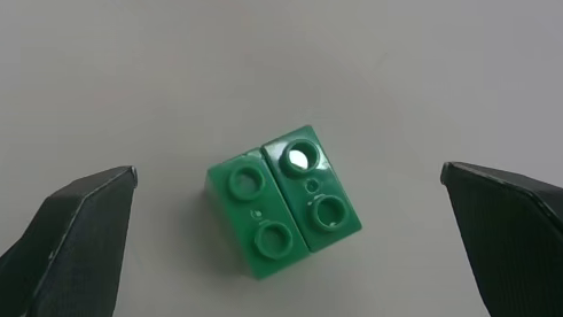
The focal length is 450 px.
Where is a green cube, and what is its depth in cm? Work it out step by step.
Location: (323, 213)
Edges: (284, 136), (337, 240)
Apparent size = sqrt((337 - 284)**2 + (240 - 136)**2) = 117 px
Actual size ~ 3.5 cm
Depth = focal length * actual size / apparent size = 450 * 3.5 / 117 = 13.5 cm
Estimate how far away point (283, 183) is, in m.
0.135
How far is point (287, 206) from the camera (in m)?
0.134
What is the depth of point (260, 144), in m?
0.162
